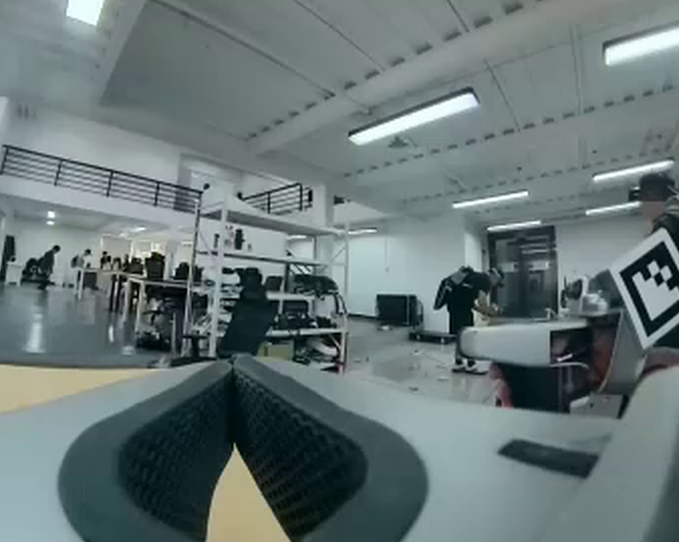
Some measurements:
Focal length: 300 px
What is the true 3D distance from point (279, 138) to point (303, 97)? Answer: The distance is about 62.5 cm.
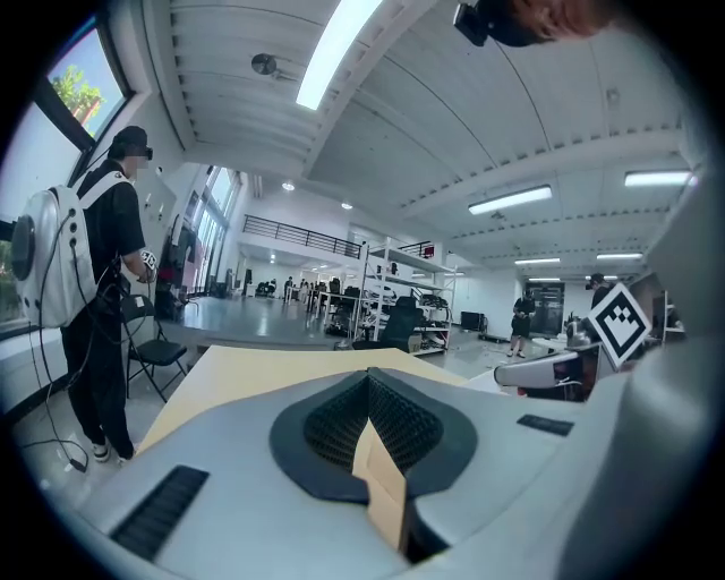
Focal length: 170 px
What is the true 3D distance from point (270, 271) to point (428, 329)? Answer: The distance is about 432.8 cm.
